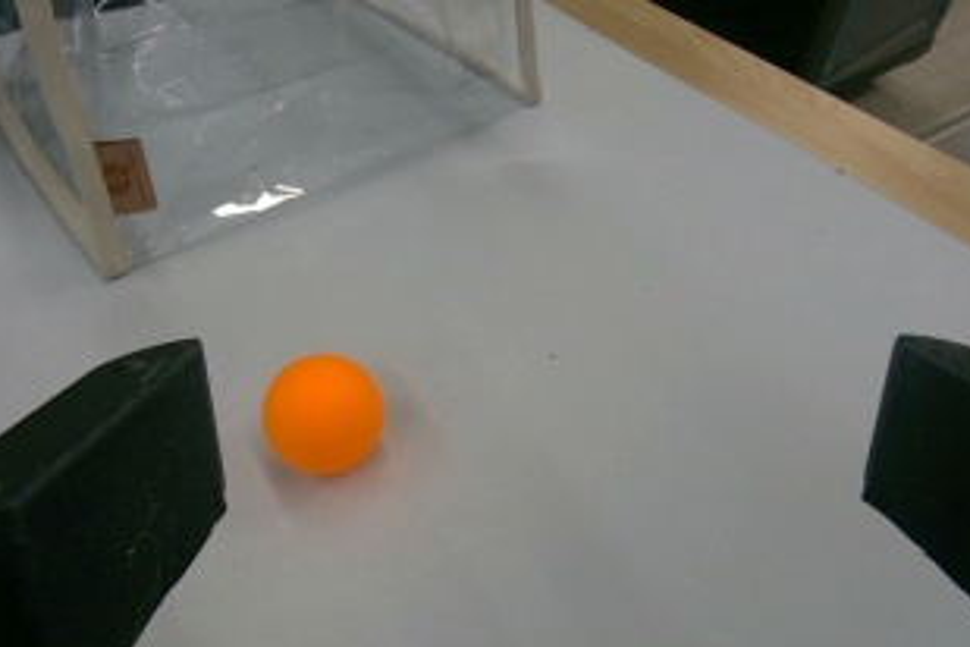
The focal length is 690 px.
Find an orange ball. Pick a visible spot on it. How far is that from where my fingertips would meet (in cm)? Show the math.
Where the fingertips would meet: at (548, 416), depth ≈ 11.2 cm
Orange ball: at (321, 397), depth ≈ 21.6 cm
Ahead = object depth - fingertip depth = 21.6 - 11.2 = 10.4 cm
Right of the fingertips ≈ -6.4 cm
Down from the fingertips ≈ 0.0 cm
Straight-line distance = √(ahead² + right² + down²) = √(10.4² + (-6.4)² + 0.0²) = 12.2 cm
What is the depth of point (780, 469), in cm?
24.2
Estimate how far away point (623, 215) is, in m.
0.33
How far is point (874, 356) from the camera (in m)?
0.28
